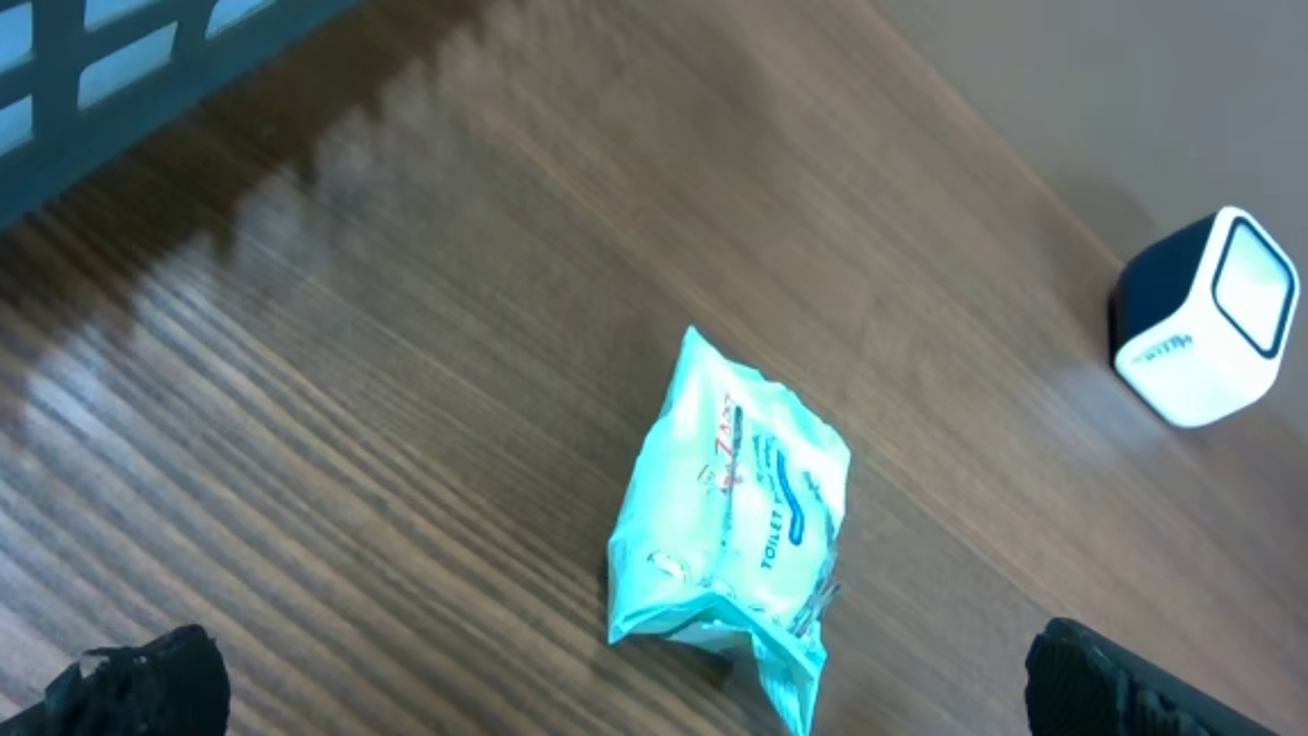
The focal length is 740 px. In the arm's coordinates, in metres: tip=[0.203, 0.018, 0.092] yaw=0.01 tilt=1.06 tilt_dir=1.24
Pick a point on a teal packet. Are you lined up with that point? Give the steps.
Teal packet: pixel (721, 548)
Spot straight below the gripper: (401, 731)
Gap right in the image ≈ 0.075 m
Gap up in the image ≈ 0.050 m
Image right, in the arm's axes = (cos(yaw), sin(yaw)) = (cos(0.01), sin(0.01)) = (1.000, 0.010)
Image up, in the arm's axes = (-sin(yaw), cos(yaw)) = (-0.010, 1.000)
Move = gap right · image right + gap up · image up = 0.075 · (1.000, 0.010) + 0.050 · (-0.010, 1.000) = (0.074, 0.051) m
Target = tip + move = (0.203, 0.018) + (0.074, 0.051) = (0.277, 0.069) m
Length of the move = √(0.074² + 0.051²) = 0.090 m
Lined up (within 0.02 m)? 0.090 ≥ 0.02, so no
